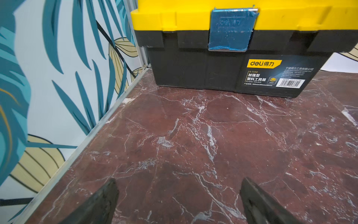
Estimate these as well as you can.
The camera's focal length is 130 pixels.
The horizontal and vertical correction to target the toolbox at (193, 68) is 3.4 centimetres right and 4.4 centimetres up.
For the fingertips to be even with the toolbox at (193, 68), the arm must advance 22.0 centimetres.
